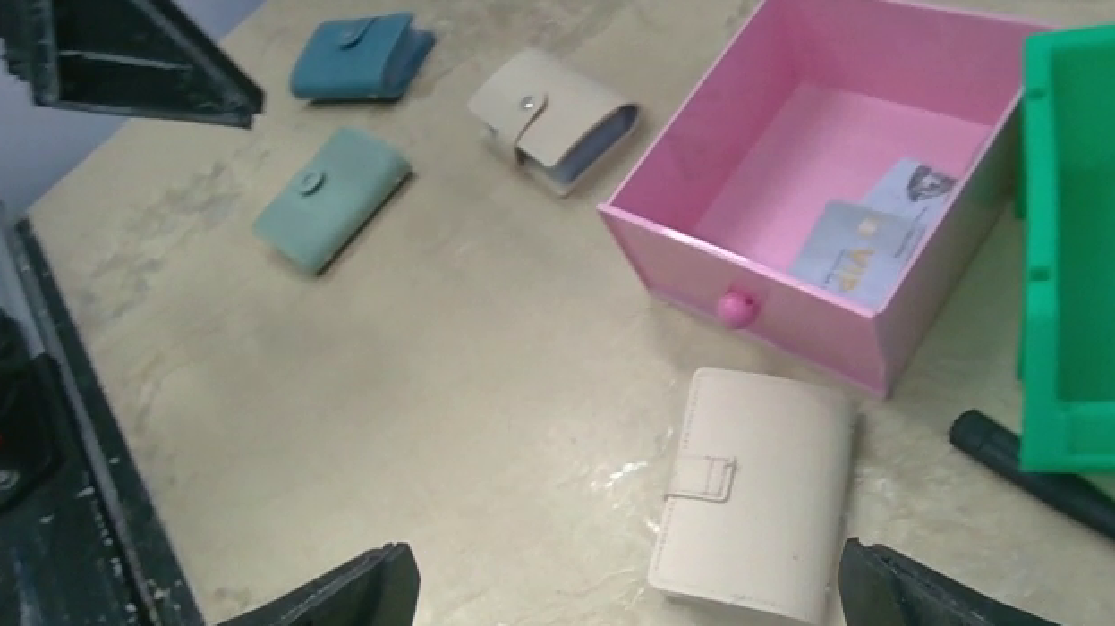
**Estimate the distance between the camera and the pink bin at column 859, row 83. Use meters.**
0.442 meters.

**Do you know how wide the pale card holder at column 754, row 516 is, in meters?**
0.078 meters.

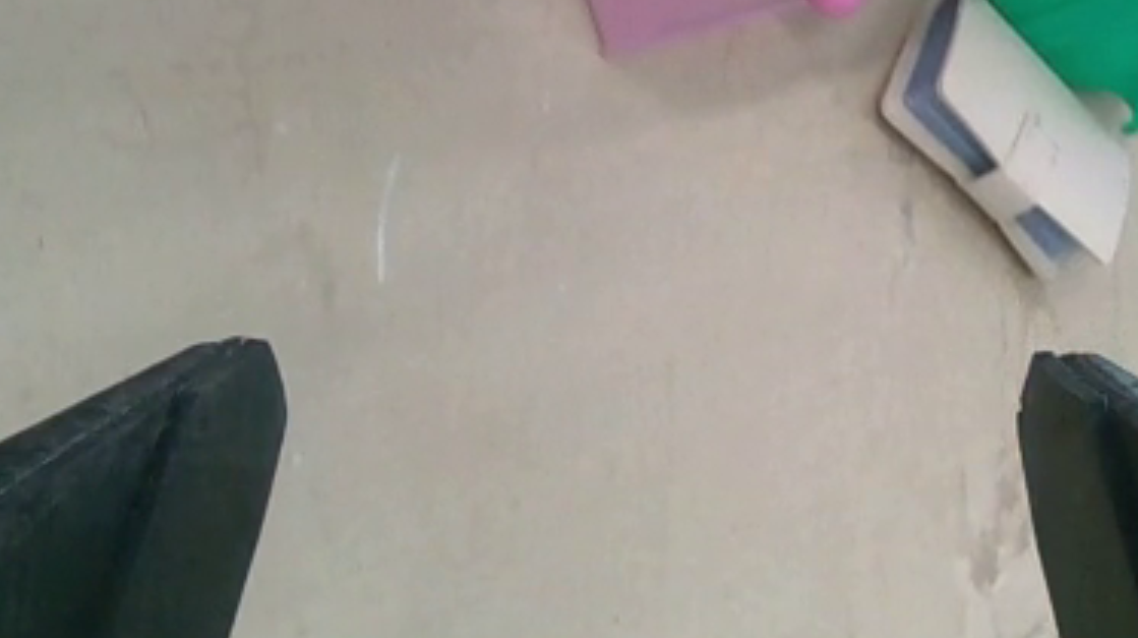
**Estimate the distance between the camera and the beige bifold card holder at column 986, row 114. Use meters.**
0.481 meters.

